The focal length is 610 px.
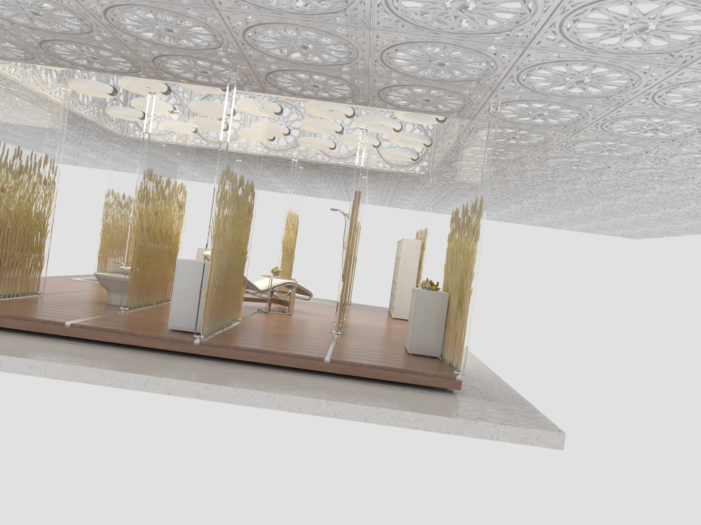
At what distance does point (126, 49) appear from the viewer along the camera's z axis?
6.25 metres

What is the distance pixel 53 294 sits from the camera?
25.6ft

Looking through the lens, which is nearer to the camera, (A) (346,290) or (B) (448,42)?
(B) (448,42)

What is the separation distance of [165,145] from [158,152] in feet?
0.78

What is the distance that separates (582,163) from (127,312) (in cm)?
652

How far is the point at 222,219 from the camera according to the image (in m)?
5.92

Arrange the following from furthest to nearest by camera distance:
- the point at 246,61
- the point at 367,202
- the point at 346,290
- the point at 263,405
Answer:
the point at 367,202
the point at 346,290
the point at 246,61
the point at 263,405

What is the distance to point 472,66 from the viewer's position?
537cm

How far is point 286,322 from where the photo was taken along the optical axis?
8212 millimetres

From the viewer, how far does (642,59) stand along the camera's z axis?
15.5 feet

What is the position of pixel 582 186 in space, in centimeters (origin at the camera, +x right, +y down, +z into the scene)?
(411, -135, 1075)

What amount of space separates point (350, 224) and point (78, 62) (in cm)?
374

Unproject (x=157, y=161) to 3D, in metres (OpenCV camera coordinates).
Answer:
(-2.37, -1.24, 7.46)

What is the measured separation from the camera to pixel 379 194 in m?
16.3

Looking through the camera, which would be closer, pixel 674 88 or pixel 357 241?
pixel 674 88

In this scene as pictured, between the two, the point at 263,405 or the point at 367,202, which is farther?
the point at 367,202

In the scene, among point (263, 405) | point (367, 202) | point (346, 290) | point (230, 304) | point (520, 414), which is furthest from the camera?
point (367, 202)

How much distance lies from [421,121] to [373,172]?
12.9 ft

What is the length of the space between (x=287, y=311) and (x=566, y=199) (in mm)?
6525

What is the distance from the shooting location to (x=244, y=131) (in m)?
6.36

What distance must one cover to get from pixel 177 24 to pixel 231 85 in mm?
757

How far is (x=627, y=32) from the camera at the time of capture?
14.1 feet

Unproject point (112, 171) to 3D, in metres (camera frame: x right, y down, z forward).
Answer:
(-4.71, -1.81, 12.01)
